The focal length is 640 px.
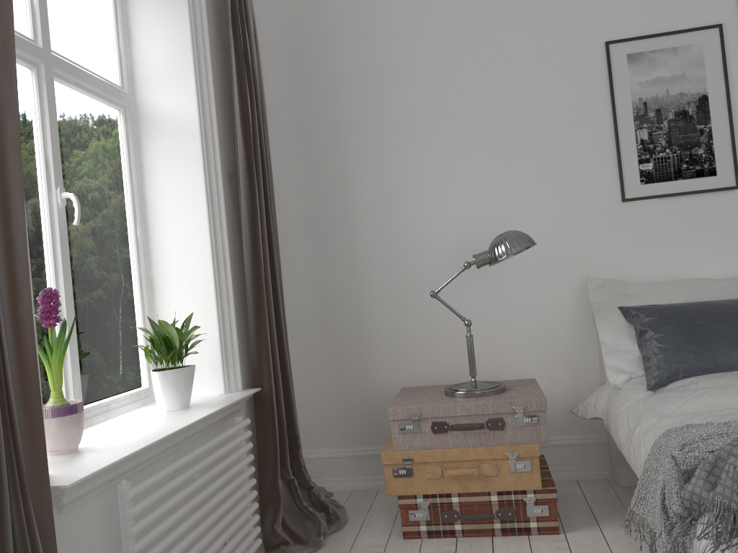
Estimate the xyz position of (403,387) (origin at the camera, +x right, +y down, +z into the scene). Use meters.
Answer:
(0.18, 0.59, 3.38)

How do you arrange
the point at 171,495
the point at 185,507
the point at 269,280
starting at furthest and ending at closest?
the point at 269,280 > the point at 171,495 > the point at 185,507

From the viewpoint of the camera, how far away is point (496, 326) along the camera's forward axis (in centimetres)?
330

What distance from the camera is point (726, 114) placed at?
122 inches

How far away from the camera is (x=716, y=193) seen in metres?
3.12

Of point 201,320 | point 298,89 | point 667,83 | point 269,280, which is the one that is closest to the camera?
point 201,320

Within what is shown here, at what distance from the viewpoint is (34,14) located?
218 centimetres

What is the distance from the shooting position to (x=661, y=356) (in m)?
2.55

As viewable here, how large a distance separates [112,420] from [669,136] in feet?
9.26

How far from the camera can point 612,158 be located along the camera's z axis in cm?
321

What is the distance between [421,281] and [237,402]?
125cm

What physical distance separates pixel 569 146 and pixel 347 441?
1.93 m

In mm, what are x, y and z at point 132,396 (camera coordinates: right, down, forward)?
(-938, 477, 2541)

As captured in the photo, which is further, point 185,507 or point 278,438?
point 278,438

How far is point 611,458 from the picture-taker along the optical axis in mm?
3129

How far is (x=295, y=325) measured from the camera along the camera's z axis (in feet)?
11.4

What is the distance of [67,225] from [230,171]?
0.83m

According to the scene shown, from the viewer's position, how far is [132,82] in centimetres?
275

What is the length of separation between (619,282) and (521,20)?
4.68ft

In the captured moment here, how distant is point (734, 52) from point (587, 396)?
1832mm

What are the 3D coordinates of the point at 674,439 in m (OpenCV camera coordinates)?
(0.89, 0.47, 1.86)

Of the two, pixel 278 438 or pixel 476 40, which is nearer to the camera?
pixel 278 438

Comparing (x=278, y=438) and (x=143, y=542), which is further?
(x=278, y=438)
